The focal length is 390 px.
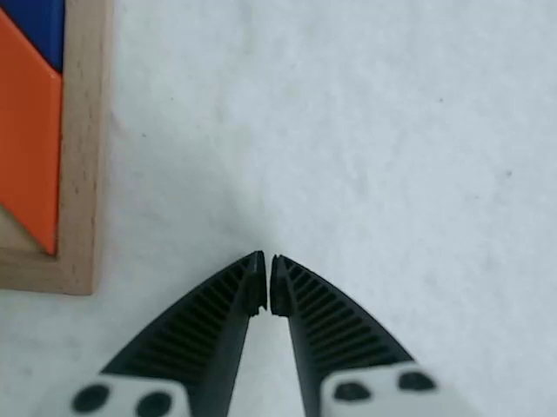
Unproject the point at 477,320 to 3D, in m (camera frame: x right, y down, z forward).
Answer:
(0.067, 0.040, 0.141)

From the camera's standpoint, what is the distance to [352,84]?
12.4cm

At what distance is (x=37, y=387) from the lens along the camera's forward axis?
0.422 ft

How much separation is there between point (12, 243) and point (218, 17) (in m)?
0.091

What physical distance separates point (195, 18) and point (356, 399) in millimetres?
109

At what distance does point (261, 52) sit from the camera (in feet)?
0.392

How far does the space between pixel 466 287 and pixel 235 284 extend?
82 mm

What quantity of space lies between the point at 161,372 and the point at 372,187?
83mm

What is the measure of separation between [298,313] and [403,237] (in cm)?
5.2

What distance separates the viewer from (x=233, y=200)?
12.6cm

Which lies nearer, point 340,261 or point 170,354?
point 170,354

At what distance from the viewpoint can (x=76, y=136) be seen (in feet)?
0.357

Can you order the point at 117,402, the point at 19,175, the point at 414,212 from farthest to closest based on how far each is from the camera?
the point at 414,212
the point at 19,175
the point at 117,402

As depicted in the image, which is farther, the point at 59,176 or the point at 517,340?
the point at 517,340

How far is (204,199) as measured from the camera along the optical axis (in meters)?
0.125

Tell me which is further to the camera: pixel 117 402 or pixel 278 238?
pixel 278 238

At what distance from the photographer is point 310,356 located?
0.087m

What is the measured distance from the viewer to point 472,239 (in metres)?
0.136

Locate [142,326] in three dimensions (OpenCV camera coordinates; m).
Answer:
(-0.048, 0.039, 0.129)

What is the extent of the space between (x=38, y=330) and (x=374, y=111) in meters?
0.128

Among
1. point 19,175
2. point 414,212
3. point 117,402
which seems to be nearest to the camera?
point 117,402

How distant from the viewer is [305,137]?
0.125m

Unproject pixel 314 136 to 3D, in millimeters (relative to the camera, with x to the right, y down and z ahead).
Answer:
(8, -23, 125)
